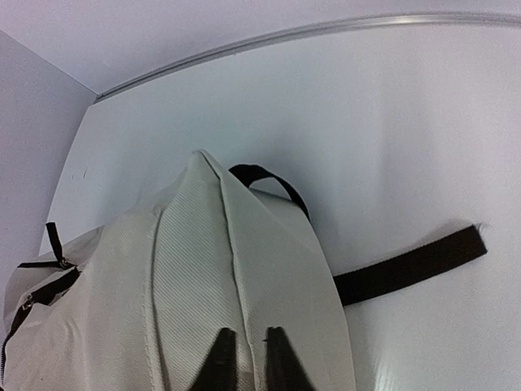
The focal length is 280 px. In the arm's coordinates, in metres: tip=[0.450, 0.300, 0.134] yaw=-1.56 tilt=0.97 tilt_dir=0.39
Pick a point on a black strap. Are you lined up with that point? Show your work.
Black strap: pixel (396, 273)
Spot straight below the gripper: (261, 336)
Offset right in the image: about 0.050 m
Offset up in the image: about 0.031 m
Image right, in the arm's axes = (cos(yaw), sin(yaw)) = (cos(-1.56), sin(-1.56)) = (0.011, -1.000)
Image up, in the arm's axes = (-sin(yaw), cos(yaw)) = (1.000, 0.011)
Move = offset right * image right + offset up * image up = 0.050 * (0.011, -1.000) + 0.031 * (1.000, 0.011) = (0.032, -0.050) m
New position = tip + move = (0.450, 0.300) + (0.032, -0.050) = (0.482, 0.250) m
Length of the move = sqrt(0.032^2 + (-0.050)^2) = 0.059 m
Lined up (within 0.02 m)? 0.059 >= 0.02, so no
